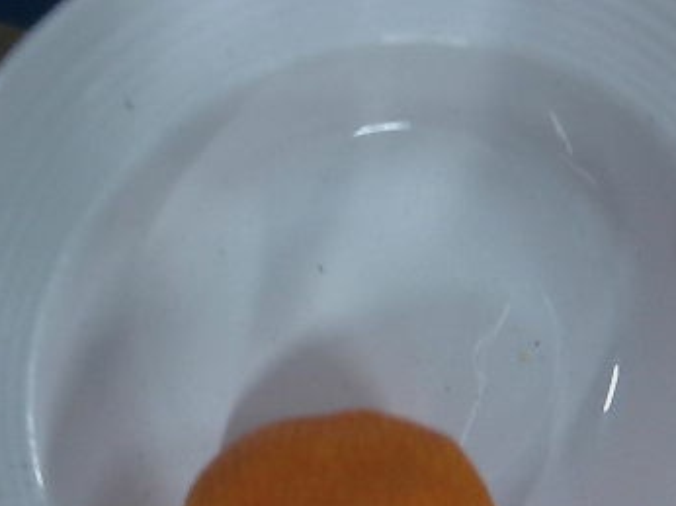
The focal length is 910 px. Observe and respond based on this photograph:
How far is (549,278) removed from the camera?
225mm

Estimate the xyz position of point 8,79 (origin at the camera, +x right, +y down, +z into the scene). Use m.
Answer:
(-0.060, -0.032, 0.162)

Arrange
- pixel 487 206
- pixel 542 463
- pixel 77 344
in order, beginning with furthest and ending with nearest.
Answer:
pixel 542 463
pixel 487 206
pixel 77 344

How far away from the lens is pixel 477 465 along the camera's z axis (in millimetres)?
241

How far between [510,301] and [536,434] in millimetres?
39

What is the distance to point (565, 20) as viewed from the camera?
0.182 m

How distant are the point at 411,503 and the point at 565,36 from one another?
99mm

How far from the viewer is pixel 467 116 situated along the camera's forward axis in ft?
0.647

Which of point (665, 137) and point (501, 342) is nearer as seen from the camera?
point (665, 137)

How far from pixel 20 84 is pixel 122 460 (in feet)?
0.301

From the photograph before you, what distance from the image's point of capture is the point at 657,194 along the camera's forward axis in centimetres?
20.6

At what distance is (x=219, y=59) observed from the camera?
173 mm

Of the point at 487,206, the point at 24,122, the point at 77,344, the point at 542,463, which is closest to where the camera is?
the point at 24,122

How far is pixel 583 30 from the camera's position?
183 millimetres

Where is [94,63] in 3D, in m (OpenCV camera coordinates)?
(-0.045, -0.035, 0.165)

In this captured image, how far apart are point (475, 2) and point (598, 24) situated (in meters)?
0.026

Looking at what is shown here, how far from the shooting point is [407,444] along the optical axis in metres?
0.194

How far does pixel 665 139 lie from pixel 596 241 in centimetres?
3.2

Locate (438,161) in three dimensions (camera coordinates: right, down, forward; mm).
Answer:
(23, -21, 206)

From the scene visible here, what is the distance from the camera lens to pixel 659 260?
0.217m

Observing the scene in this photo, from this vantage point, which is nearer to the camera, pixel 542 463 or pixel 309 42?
pixel 309 42

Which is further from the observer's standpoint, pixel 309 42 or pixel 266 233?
pixel 266 233

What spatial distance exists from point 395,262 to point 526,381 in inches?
1.93
